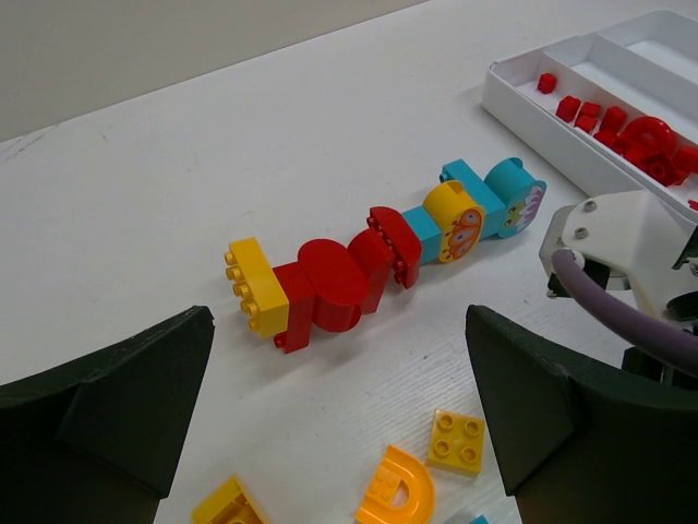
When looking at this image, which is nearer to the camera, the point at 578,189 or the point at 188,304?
the point at 188,304

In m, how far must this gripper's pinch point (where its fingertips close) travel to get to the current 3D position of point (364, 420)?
0.16

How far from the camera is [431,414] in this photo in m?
0.29

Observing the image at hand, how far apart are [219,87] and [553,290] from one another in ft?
1.59

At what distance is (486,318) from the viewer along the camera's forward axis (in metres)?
0.13

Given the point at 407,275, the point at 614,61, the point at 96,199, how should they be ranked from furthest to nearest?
the point at 614,61 > the point at 96,199 > the point at 407,275

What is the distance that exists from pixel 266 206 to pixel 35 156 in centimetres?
29.6

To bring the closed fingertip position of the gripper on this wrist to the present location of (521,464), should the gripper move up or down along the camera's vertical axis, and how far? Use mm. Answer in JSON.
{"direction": "down", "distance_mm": 31}

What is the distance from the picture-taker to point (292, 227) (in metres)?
0.39

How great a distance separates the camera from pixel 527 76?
0.48m

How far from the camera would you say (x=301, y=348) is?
32.1 cm

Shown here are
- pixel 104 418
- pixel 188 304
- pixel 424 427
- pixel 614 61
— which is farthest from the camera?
pixel 614 61

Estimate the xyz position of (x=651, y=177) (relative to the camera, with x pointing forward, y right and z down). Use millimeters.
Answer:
(363, 257, -78)

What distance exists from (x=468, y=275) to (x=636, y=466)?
0.969 feet

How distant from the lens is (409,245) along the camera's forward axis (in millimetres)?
313

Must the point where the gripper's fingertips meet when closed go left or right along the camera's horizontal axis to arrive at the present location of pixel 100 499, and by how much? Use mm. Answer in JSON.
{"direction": "left", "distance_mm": 46}

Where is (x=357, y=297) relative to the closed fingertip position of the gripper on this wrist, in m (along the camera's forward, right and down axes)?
(0.133, 0.009, 0.003)

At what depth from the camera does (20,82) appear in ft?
1.54

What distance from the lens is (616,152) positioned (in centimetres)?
39.9

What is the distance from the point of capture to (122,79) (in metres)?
0.52

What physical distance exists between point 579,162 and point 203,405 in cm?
37.5

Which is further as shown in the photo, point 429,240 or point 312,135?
point 312,135

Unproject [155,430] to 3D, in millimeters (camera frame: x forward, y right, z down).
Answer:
(110, -51, 42)

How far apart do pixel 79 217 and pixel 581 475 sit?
474mm

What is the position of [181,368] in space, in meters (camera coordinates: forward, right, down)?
(0.127, -0.051, 0.030)

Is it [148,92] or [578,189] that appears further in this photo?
[148,92]

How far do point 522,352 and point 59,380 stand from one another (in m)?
0.10
